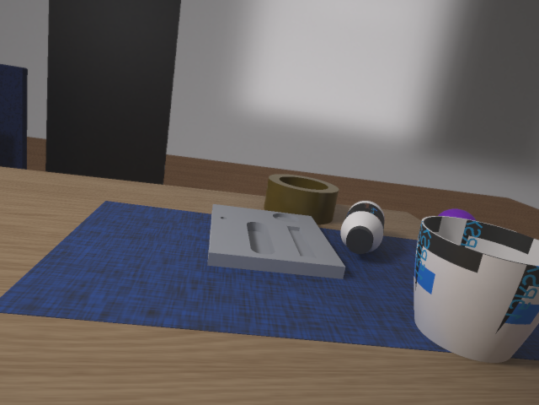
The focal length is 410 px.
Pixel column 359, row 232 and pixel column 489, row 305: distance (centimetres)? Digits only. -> 18.4
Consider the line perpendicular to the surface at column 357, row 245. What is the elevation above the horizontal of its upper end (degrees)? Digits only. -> 0
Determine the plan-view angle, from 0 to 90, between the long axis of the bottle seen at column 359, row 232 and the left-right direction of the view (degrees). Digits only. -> 73
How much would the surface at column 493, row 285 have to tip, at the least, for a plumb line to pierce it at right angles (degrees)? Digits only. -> 84
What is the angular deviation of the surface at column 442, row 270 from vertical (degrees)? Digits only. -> 7
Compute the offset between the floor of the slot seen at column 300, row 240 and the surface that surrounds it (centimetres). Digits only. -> 0.5
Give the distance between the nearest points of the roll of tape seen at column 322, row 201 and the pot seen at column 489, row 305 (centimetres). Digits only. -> 21.7
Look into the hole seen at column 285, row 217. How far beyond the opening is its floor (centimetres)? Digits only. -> 0.5
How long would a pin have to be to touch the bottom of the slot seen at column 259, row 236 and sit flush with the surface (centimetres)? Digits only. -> 1.2
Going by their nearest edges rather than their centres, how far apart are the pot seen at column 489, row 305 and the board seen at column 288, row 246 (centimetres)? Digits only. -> 7.3
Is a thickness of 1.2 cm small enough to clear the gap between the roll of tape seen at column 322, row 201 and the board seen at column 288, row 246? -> no
